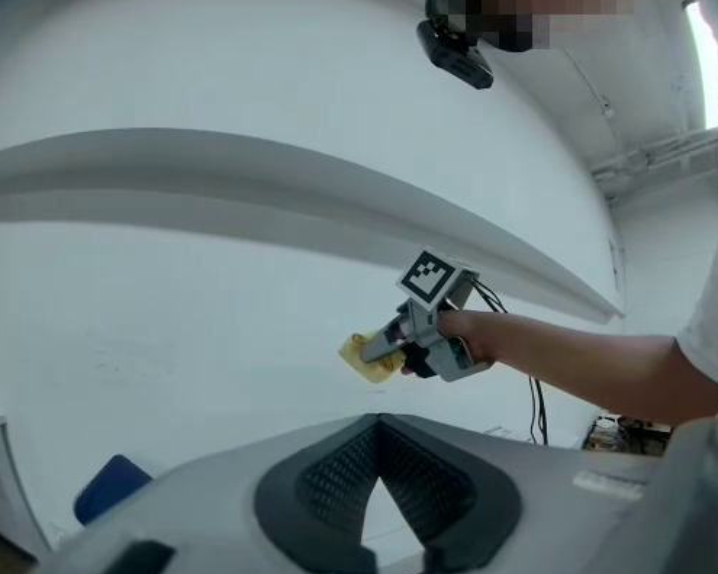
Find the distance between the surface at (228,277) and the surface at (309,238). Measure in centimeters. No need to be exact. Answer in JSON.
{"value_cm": 21}
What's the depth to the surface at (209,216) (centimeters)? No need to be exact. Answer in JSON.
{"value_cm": 46}
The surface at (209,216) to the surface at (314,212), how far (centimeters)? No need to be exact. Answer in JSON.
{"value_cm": 26}
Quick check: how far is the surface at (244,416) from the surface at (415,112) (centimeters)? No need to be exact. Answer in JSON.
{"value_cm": 89}
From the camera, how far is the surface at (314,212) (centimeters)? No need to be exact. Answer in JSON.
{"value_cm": 56}
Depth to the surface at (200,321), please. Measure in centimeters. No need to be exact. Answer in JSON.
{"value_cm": 42}
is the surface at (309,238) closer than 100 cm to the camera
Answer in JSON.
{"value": true}
